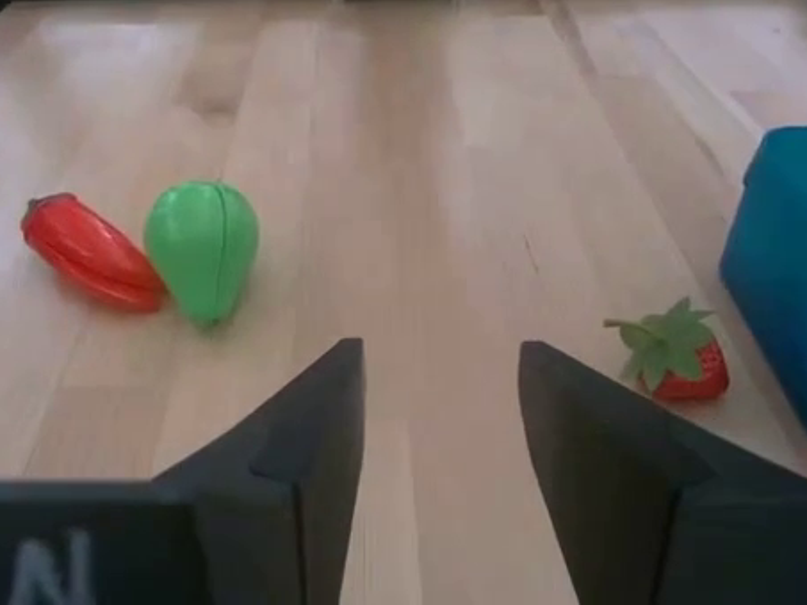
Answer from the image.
The lateral move that lines the hand up with the red pepper at x=88, y=251 is 14.4 cm to the left.
Looking through the camera, the red pepper at x=88, y=251 is about 26.1 cm away.
